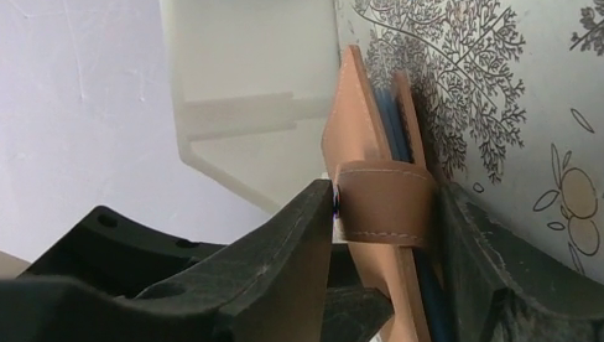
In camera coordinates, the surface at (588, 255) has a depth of 9.3 centimetres.
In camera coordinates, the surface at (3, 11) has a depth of 63.1 centimetres.
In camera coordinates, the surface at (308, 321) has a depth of 11.0 centimetres.
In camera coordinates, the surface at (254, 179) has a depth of 25.5 centimetres.
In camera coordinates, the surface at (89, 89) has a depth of 67.0 centimetres.
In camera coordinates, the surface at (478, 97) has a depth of 12.6 centimetres.
